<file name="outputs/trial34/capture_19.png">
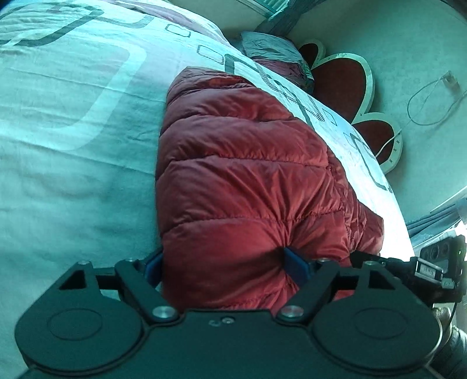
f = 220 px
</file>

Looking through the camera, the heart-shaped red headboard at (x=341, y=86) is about 47 inches away.
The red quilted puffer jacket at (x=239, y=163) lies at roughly 5 inches from the camera.
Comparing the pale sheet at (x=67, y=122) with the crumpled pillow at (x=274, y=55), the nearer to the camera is the pale sheet.
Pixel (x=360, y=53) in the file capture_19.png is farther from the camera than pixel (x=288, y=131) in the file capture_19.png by 38 inches.
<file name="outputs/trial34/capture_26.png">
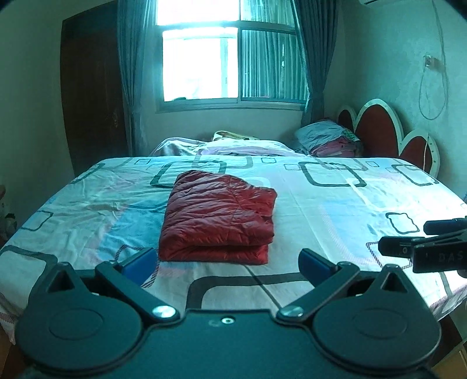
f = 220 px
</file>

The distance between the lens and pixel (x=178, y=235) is 15 inches.
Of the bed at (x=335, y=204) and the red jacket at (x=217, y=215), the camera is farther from the bed.
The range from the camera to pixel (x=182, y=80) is 76 inches.
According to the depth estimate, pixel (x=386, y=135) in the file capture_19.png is 37 inches from the camera.
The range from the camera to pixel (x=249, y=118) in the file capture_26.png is 82 inches.
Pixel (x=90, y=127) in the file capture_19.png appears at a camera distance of 6 inches.
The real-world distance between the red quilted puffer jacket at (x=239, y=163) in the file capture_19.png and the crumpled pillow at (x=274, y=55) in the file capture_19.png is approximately 55 inches.
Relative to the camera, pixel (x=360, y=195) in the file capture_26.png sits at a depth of 25 inches.
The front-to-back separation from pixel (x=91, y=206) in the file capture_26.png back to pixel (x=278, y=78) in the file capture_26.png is 57 inches.
